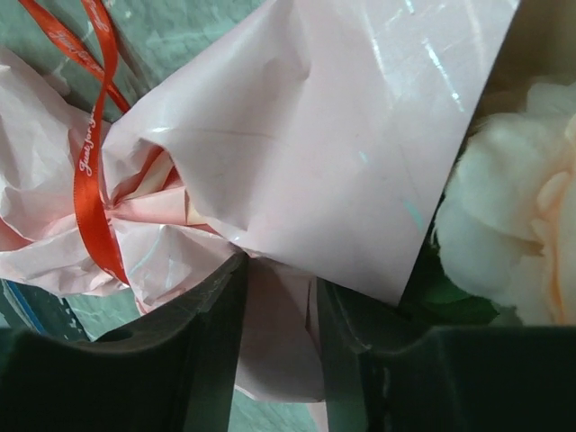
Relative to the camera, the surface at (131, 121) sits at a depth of 0.126 m.
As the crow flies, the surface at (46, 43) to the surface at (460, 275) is 0.213 m.
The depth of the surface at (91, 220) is 0.158 m.
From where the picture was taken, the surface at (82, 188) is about 0.156 m away.
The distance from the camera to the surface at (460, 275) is 0.088 m.
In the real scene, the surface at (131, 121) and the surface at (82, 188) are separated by 0.048 m, point to point.
